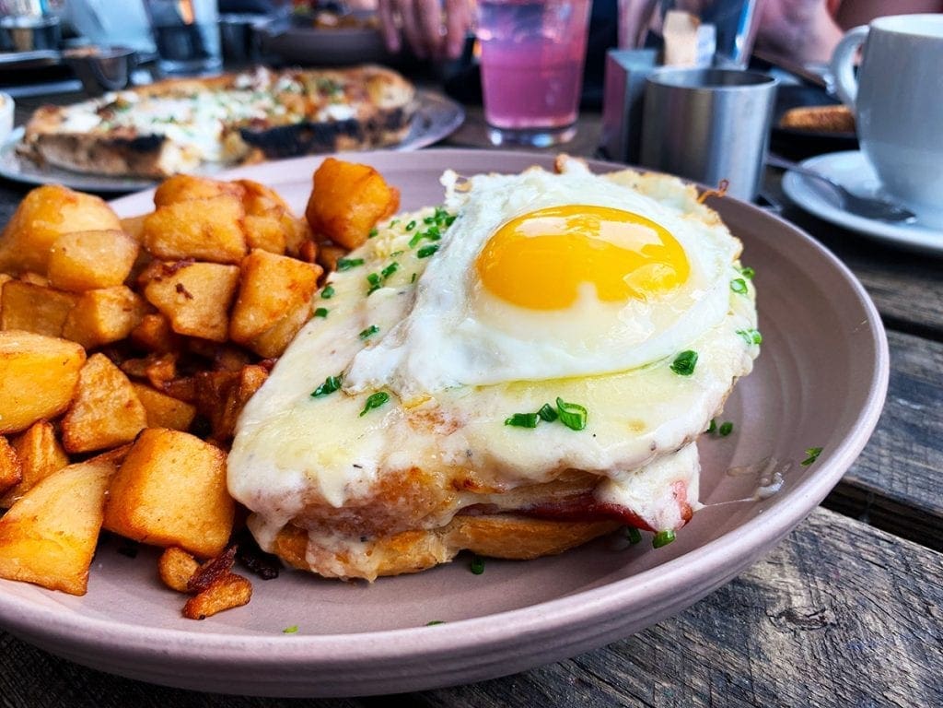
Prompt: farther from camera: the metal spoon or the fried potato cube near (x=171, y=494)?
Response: metal spoon

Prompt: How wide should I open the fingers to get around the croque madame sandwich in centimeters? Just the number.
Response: 9.9

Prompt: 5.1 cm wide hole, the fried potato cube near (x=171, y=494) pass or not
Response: Yes.

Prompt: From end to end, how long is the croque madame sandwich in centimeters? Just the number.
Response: 14.9

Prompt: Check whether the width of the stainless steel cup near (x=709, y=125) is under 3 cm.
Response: No.

